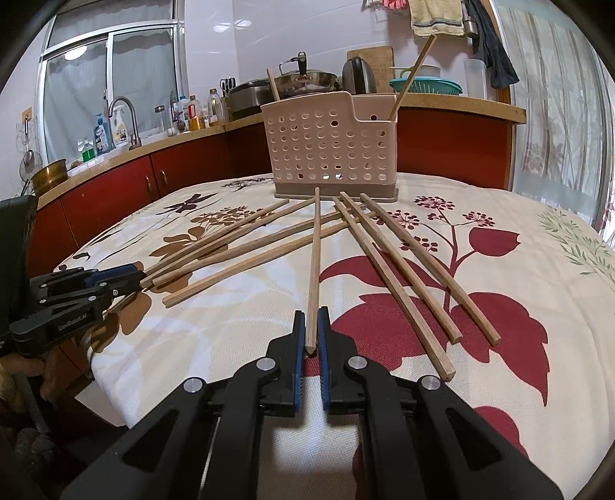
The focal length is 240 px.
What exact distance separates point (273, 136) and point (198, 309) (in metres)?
0.254

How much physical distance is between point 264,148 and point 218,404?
0.928 m

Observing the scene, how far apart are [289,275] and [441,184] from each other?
33.7 cm

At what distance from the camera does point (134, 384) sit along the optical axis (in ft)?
0.308

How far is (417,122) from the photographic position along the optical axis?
0.477m

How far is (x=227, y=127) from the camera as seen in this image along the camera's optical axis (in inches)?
35.09

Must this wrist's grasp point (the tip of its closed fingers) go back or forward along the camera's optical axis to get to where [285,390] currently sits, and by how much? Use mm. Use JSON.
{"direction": "back", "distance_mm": 62}

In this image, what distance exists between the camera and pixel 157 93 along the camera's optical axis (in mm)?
1067

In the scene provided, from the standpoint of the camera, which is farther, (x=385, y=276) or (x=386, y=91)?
(x=386, y=91)

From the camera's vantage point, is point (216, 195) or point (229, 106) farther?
point (229, 106)

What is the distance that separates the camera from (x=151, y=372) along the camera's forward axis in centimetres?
10.2

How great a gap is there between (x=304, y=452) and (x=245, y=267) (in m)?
0.143

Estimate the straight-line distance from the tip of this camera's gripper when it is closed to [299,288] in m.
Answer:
0.034

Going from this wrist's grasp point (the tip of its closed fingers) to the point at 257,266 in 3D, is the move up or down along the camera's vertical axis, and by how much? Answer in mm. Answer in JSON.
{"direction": "up", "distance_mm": 31}

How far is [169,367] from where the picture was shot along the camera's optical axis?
0.107m

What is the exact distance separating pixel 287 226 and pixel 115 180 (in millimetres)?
803

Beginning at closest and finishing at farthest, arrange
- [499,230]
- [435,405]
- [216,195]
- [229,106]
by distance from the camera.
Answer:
[435,405], [499,230], [216,195], [229,106]

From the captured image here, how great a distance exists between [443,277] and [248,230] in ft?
0.646

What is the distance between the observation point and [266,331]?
12.8 centimetres

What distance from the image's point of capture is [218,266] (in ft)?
0.638

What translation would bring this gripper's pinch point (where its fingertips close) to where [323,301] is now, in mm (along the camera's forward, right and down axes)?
(14, 7, -11)

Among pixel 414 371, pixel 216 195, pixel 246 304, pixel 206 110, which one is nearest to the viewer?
pixel 414 371

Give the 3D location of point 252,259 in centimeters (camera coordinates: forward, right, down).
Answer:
(18.9, -4.7, 0.0)

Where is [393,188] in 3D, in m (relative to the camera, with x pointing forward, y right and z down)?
(0.280, 0.107, -0.091)

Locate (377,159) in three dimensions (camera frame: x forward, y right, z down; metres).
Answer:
(0.260, 0.081, -0.121)

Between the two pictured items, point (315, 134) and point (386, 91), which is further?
point (386, 91)

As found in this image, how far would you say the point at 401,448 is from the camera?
0.130 ft
